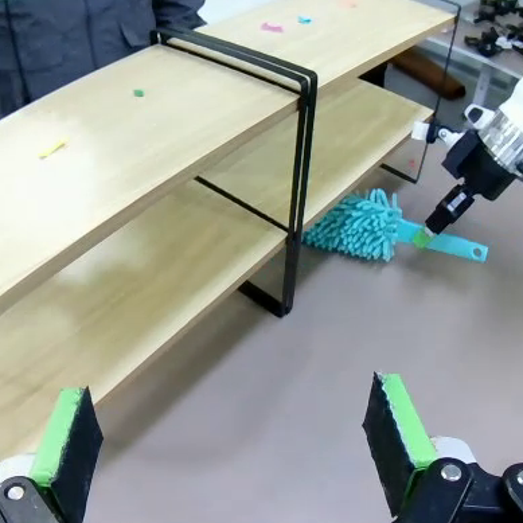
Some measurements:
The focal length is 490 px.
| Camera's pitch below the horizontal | 48° |
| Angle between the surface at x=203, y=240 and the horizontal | 1° |
